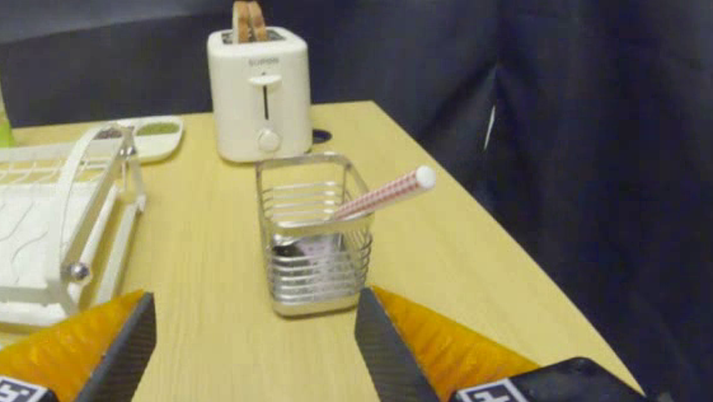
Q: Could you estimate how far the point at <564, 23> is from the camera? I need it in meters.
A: I'd say 0.638 metres.
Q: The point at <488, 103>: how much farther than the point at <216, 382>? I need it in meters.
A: 0.717 metres.
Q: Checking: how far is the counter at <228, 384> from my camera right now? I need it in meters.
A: Roughly 0.223 metres from the viewpoint.
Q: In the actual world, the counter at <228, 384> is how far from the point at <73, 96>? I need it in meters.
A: 0.746 metres
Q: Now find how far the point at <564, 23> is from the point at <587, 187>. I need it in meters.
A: roughly 0.347 metres
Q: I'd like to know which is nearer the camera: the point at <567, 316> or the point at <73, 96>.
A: The point at <567, 316> is closer.
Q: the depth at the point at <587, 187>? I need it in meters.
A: Approximately 0.674 metres.
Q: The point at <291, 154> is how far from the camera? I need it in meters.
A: Roughly 0.506 metres.
